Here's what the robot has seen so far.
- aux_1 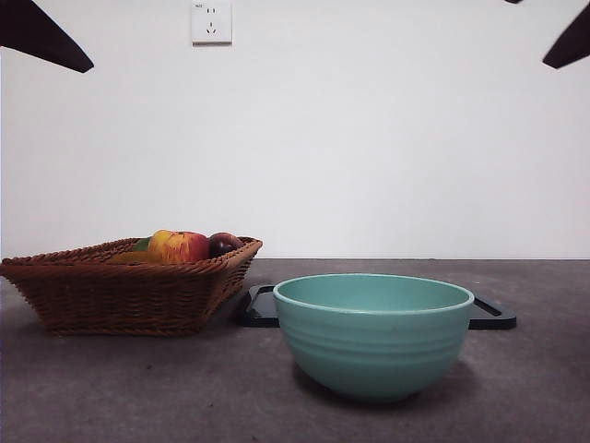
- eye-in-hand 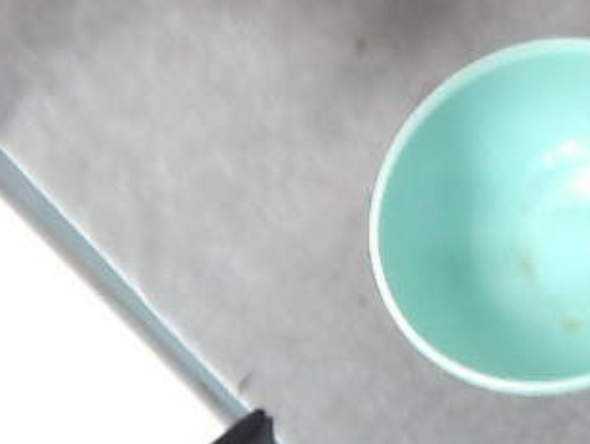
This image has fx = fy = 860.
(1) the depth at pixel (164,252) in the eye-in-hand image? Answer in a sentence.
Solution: Relative to the camera, pixel (164,252) in the eye-in-hand image sits at a depth of 0.411 m.
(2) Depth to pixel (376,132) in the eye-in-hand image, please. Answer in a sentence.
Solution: The estimated depth of pixel (376,132) in the eye-in-hand image from the camera is 0.376 m.
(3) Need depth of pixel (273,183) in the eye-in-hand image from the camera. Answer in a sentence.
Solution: Pixel (273,183) in the eye-in-hand image is at a depth of 0.393 m.
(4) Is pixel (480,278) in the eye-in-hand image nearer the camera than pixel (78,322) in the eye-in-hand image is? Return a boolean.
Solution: true
